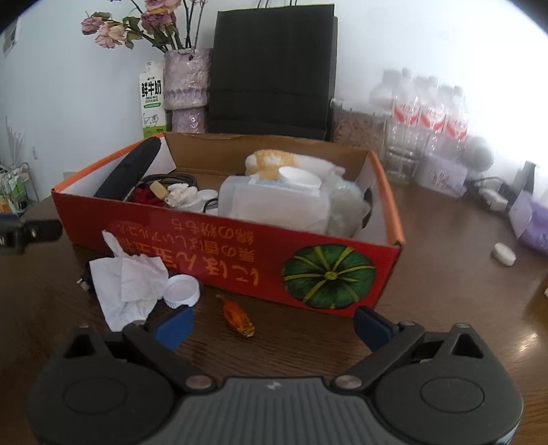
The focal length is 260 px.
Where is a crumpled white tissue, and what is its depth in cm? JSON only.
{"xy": [127, 284], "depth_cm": 15.3}
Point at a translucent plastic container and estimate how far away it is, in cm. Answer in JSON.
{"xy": [274, 202], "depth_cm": 18.9}
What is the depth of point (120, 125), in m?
0.70
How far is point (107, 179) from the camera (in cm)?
22.9
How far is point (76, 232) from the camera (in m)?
0.21
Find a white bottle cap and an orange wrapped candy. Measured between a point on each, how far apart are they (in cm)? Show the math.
White bottle cap: at (182, 291), depth ≈ 18.2 cm
Orange wrapped candy: at (237, 316), depth ≈ 16.5 cm
Gap in the image plane ≈ 4.7 cm
Depth gap = 18.2 − 16.5 = 1.7 cm
Distance = √(gap in the image plane² + depth gap²) = √(4.7² + 1.7²) = 5.0 cm
